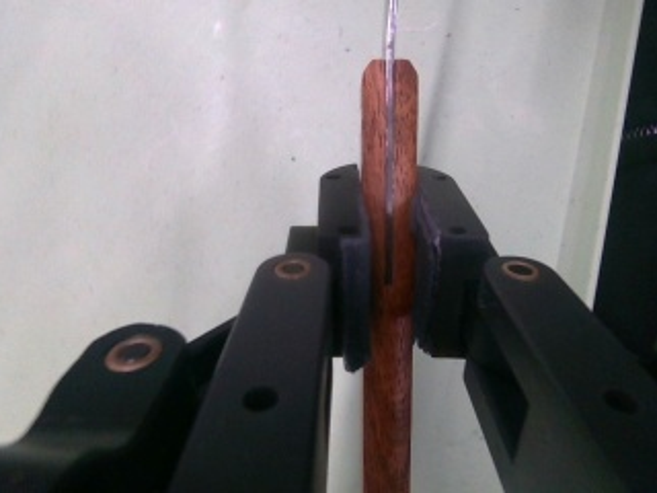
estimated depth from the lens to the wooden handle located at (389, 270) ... 9.3 centimeters
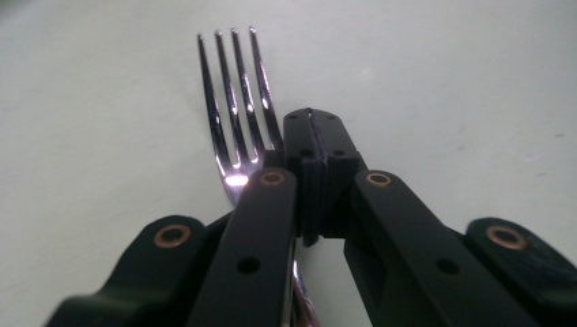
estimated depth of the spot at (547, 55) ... 14.1 centimeters
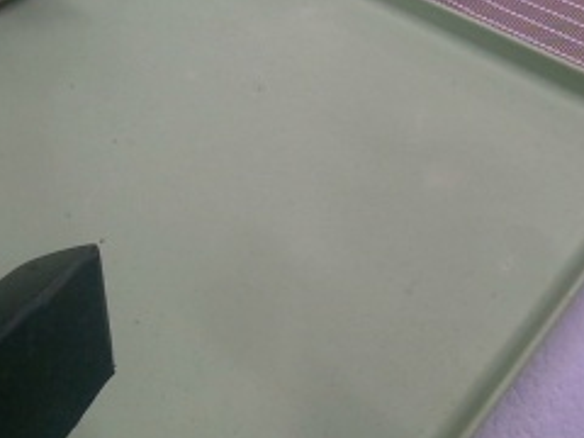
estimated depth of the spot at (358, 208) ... 21.4 centimeters
